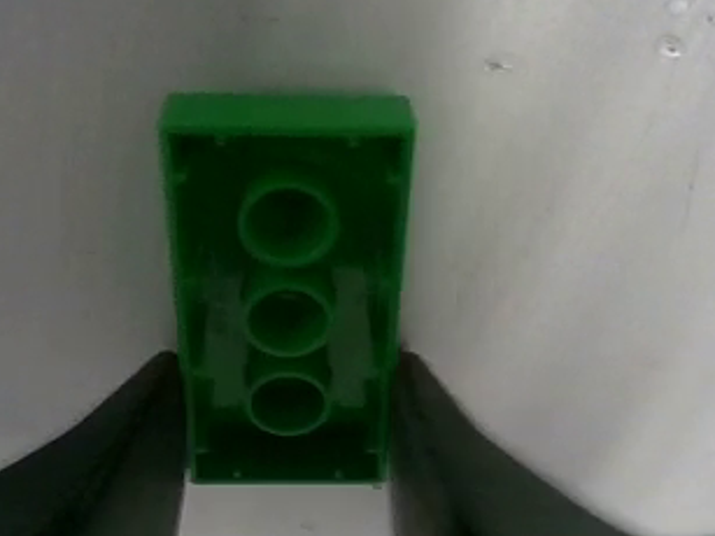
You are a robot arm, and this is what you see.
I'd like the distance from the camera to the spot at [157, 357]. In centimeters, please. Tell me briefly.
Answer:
13.6 centimeters, roughly.
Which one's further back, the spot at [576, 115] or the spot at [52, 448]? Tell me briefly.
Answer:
The spot at [576, 115] sits farther back.
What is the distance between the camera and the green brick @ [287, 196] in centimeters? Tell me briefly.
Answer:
The camera is 12.4 centimeters from the green brick @ [287, 196].
